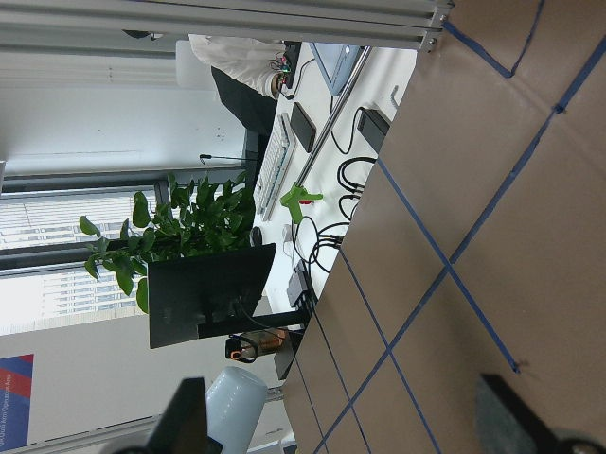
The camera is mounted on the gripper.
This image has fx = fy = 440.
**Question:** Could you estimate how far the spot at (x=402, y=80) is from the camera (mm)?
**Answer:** 796 millimetres

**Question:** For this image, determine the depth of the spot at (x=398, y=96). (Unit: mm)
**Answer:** 813 millimetres

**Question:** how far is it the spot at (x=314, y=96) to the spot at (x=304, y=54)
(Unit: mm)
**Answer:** 132 millimetres

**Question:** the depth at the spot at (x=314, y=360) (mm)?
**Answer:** 1132 millimetres

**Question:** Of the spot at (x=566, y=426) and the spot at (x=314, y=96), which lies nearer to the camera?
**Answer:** the spot at (x=566, y=426)

